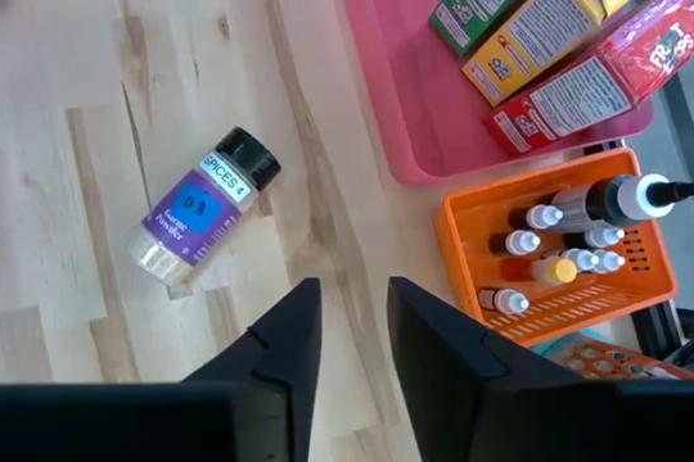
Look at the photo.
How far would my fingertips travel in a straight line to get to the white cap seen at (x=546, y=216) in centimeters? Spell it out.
twenty-four centimetres
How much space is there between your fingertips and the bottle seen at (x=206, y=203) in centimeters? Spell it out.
eighteen centimetres
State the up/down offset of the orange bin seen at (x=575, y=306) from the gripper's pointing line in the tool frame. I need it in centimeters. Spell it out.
down eleven centimetres
